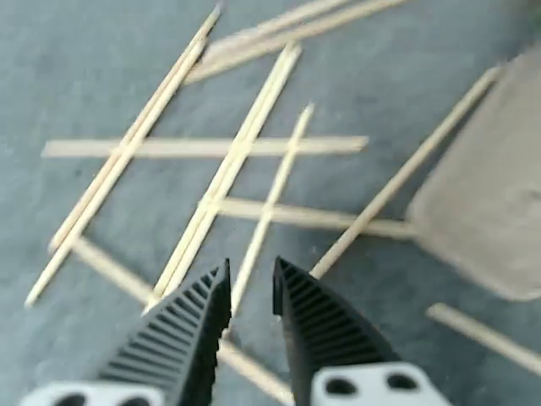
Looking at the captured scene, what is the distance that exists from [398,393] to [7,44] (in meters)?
0.387

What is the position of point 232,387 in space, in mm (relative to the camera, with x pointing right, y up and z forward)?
(-19, -93, 194)

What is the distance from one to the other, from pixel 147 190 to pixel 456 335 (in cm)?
19.2

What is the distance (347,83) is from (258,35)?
3.05 inches

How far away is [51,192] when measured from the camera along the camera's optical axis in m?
0.255

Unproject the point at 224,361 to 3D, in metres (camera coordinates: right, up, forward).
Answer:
(-0.023, -0.082, 0.199)

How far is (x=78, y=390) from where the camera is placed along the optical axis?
70 mm

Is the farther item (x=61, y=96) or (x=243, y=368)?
(x=61, y=96)

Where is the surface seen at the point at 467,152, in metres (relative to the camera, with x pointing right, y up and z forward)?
(0.110, 0.028, 0.213)

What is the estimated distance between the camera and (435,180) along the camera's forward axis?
21.2 centimetres

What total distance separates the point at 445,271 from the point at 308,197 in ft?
0.269

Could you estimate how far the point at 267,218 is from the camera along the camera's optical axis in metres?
0.222

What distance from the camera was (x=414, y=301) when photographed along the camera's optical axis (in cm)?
19.4

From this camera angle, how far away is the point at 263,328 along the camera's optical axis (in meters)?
0.202

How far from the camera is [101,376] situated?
0.258 ft

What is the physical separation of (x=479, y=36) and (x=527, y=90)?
4.8 centimetres

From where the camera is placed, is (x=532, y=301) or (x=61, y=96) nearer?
(x=532, y=301)

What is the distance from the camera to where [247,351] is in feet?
0.657

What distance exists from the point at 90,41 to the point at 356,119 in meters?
0.222

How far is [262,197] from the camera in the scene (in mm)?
228
